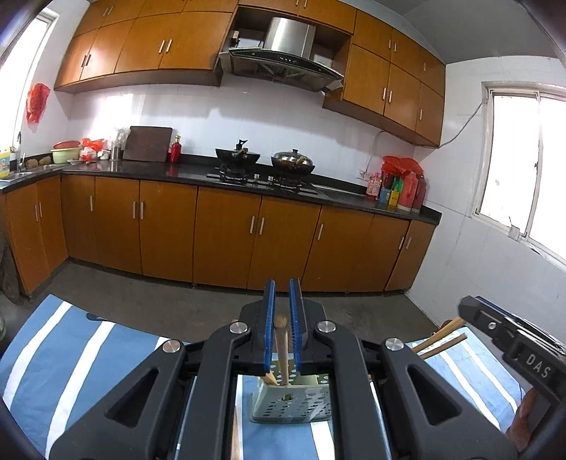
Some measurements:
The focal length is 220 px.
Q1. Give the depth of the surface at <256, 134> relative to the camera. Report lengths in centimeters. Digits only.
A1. 164.0

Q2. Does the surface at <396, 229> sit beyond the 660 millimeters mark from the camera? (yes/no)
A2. Yes

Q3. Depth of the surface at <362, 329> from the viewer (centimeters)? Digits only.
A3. 133.8

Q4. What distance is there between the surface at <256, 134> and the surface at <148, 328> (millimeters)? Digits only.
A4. 1579

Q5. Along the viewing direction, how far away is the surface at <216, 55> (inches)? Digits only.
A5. 41.2

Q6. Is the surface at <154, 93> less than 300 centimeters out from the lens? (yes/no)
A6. Yes

